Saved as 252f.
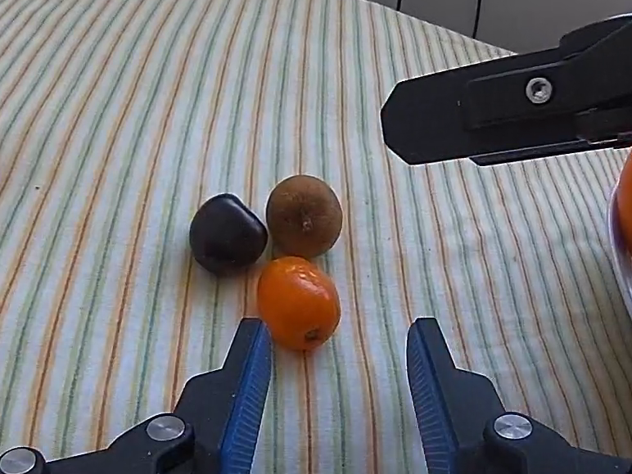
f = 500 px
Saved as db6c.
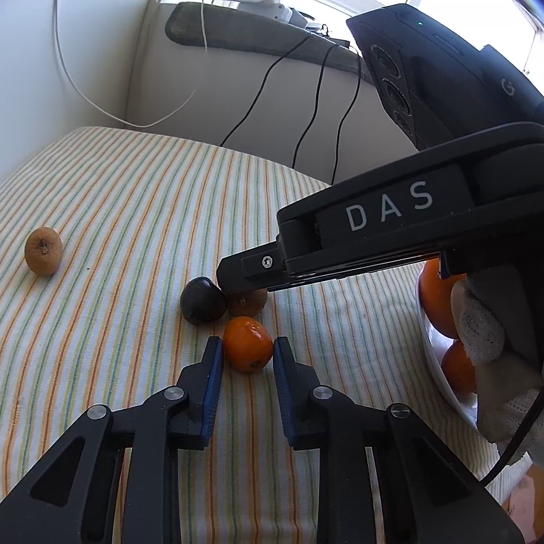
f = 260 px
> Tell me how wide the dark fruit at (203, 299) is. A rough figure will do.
About 24 mm
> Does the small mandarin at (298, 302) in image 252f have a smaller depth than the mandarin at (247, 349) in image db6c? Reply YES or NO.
NO
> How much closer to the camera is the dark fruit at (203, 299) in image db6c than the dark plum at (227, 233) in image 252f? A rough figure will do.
25 mm
